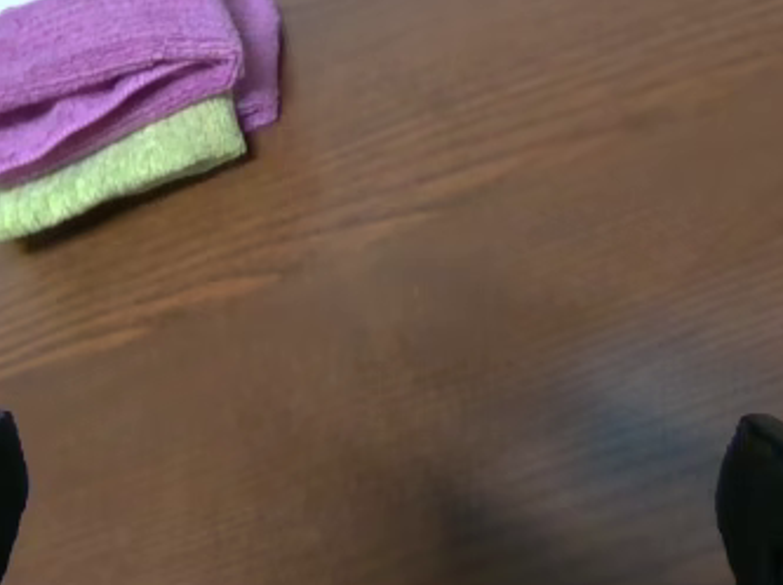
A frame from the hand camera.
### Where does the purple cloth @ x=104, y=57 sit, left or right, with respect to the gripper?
The purple cloth @ x=104, y=57? left.

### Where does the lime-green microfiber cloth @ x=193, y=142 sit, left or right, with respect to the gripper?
The lime-green microfiber cloth @ x=193, y=142? left.

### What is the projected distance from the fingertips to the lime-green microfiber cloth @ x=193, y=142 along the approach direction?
Estimated 28 cm.

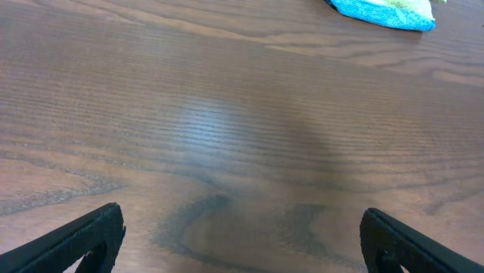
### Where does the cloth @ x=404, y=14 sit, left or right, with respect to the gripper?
The cloth @ x=404, y=14? right.

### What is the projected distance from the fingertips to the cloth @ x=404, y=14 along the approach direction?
Estimated 31 cm.

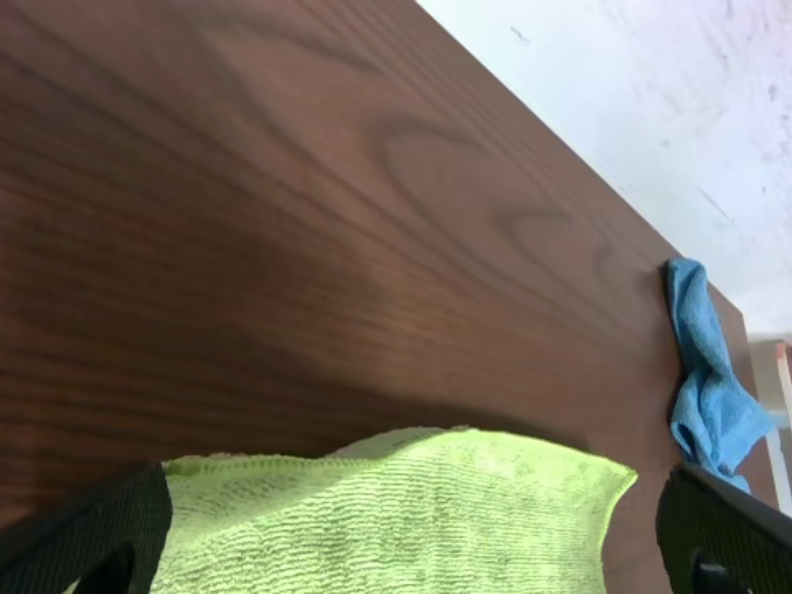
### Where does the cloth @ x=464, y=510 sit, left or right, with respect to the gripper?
The cloth @ x=464, y=510? right.

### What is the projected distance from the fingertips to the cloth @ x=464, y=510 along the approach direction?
Estimated 10 cm.

